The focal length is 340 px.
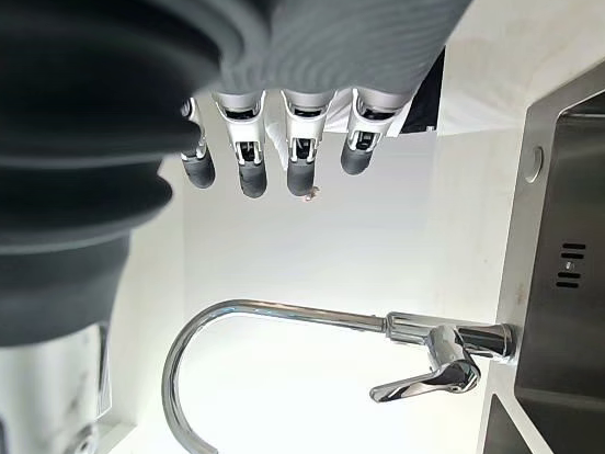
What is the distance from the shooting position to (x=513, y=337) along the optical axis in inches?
15.44

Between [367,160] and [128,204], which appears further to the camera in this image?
[367,160]

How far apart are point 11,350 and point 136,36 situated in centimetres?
5.6

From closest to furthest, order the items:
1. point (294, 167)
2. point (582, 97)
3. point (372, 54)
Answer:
point (372, 54)
point (294, 167)
point (582, 97)

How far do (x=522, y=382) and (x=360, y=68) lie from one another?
0.410m

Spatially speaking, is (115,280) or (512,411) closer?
(115,280)

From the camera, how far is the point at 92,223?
0.179ft

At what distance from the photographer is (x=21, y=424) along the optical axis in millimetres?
60

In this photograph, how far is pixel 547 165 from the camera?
356 millimetres

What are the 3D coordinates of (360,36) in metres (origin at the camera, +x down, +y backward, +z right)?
(-0.041, -0.078, 0.012)

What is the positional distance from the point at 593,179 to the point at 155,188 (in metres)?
0.412

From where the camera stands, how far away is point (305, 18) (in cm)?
7.0

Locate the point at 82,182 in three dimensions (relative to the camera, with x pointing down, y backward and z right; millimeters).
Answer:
(-7, -53, -35)

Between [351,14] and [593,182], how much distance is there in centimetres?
38.0

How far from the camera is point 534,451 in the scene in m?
0.346

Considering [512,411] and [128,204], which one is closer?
[128,204]

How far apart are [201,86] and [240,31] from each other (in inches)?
0.49

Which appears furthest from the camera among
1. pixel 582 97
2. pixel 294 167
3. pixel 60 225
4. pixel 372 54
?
pixel 582 97

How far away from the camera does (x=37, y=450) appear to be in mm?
62

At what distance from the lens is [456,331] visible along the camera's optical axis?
415 mm

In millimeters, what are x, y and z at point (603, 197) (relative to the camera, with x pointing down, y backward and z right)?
(-27, -349, 280)

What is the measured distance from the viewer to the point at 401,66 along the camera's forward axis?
88 millimetres

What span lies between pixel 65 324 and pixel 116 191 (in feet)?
0.085
